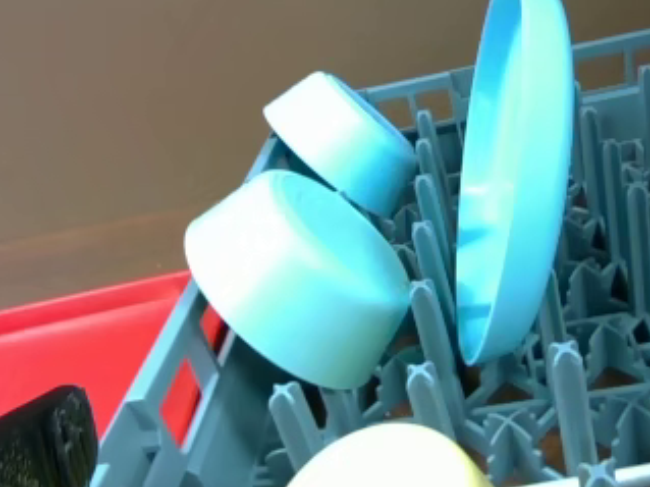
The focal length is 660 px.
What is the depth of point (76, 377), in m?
0.434
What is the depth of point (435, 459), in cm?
16.3
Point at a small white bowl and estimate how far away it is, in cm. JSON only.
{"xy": [296, 267], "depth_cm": 28.4}
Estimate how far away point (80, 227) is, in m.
0.673
